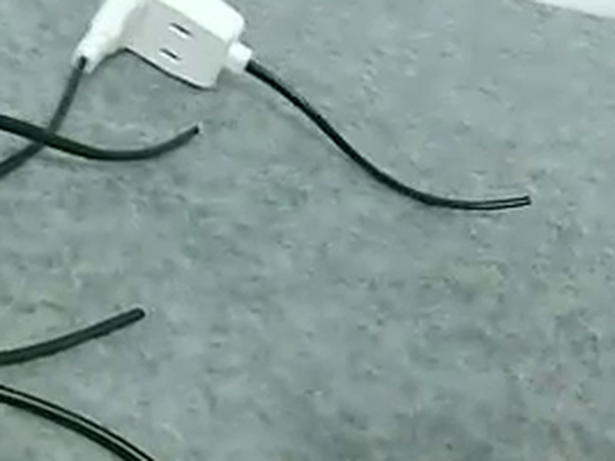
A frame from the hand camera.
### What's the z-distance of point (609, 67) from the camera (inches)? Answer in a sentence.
Relative to the camera, point (609, 67) sits at a depth of 24.5in.

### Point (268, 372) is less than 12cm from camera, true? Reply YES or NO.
NO.

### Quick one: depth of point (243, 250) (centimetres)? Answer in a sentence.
The distance from the camera to point (243, 250) is 33.9cm.

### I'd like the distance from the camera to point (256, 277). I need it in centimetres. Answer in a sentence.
Measured from the camera, point (256, 277) is 33.1cm away.

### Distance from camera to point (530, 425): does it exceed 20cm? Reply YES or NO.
YES.

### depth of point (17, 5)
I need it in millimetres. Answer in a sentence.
The camera is separated from point (17, 5) by 382mm.

